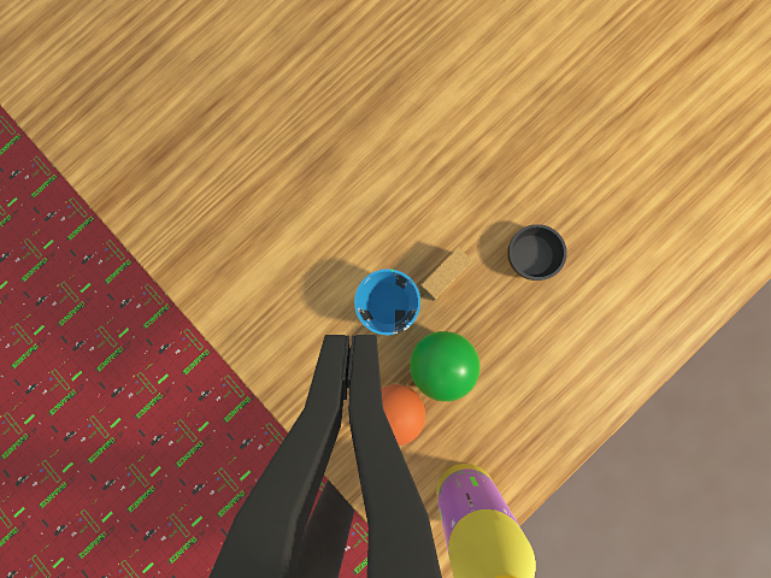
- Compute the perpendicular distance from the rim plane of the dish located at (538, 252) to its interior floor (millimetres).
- 17 millimeters.
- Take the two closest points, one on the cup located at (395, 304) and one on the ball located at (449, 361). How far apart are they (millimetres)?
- 18 millimeters.
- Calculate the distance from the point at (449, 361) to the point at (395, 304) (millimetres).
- 96 millimeters.
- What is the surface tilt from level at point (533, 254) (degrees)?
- 0°.
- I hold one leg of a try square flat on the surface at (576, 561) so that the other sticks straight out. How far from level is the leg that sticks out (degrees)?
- 0°.
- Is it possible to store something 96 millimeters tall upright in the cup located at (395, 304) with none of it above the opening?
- No.
